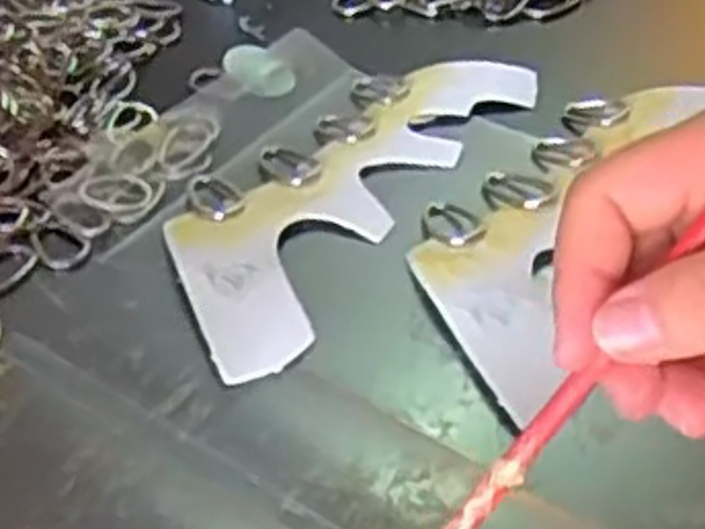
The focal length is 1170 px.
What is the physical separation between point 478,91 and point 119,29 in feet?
0.582

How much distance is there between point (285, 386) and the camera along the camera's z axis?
1.307ft

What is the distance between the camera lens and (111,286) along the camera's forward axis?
0.435 meters

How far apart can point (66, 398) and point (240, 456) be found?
0.214 feet

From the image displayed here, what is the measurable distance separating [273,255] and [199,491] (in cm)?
10.5

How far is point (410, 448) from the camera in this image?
1.244ft

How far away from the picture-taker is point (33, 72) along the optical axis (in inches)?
20.51

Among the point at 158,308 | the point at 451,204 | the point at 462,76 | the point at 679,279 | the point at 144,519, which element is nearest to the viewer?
the point at 679,279

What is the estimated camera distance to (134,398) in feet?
1.285

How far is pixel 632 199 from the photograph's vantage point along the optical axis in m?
0.274

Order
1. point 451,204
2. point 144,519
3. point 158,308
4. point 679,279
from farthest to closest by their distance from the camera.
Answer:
1. point 451,204
2. point 158,308
3. point 144,519
4. point 679,279

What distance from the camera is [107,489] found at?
1.194ft

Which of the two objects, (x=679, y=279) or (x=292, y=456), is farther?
(x=292, y=456)

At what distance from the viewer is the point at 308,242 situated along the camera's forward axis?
449mm

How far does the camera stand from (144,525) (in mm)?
354

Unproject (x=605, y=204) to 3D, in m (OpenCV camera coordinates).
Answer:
(0.059, -0.014, 0.275)

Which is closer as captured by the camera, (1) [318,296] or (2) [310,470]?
(2) [310,470]

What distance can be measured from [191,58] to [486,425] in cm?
25.5

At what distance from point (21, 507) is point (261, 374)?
87mm

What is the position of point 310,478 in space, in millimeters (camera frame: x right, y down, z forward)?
(-13, 66, 369)

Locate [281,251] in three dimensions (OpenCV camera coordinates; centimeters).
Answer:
(-2.7, -0.5, 44.4)

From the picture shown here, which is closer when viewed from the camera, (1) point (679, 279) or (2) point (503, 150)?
(1) point (679, 279)

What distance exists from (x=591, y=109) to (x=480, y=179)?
0.066 m
